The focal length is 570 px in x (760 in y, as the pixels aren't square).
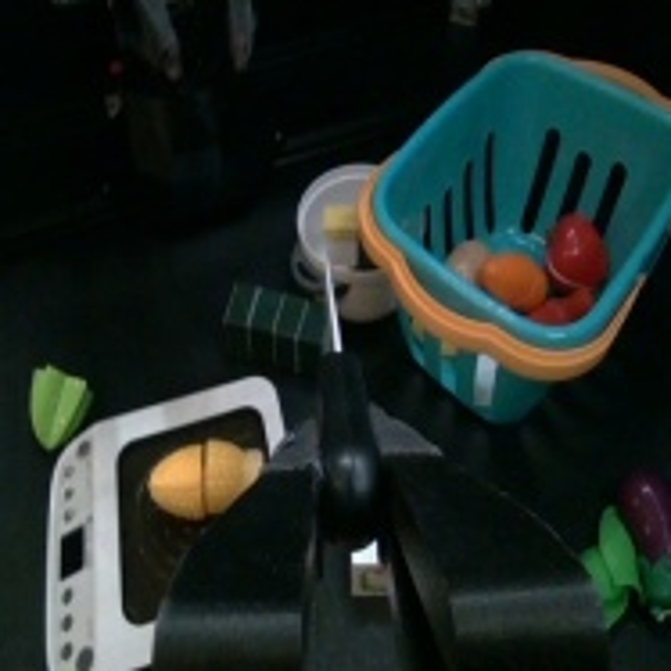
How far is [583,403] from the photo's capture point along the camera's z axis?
0.489 metres

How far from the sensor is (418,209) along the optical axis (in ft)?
1.613

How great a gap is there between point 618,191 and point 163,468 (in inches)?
16.98

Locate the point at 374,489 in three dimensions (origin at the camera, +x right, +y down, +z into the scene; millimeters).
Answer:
(8, 23, 111)

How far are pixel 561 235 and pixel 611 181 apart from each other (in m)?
0.056

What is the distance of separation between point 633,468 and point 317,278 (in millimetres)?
285

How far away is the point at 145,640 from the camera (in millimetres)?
348

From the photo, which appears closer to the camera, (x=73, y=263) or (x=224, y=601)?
(x=224, y=601)

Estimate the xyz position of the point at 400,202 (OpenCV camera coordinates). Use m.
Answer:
(0.051, -0.079, 0.460)

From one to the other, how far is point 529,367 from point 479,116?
232 millimetres

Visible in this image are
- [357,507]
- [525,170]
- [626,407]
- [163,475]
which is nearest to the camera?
[357,507]

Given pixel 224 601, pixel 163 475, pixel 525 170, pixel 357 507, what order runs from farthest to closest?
pixel 525 170
pixel 163 475
pixel 357 507
pixel 224 601

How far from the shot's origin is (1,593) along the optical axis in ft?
1.278

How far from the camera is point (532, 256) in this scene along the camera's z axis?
56.8cm

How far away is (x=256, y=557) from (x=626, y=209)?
20.24 inches

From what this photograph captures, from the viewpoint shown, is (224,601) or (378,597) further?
(378,597)

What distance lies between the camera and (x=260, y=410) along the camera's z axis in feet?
1.462

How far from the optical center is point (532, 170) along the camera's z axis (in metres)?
0.564

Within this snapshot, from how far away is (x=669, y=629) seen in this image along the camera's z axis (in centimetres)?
37.7

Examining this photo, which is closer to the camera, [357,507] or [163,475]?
[357,507]

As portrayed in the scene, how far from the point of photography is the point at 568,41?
0.687m

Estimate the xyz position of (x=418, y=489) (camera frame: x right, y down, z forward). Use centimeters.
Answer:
(1.5, 2.1, 10.2)

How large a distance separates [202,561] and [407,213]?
416mm
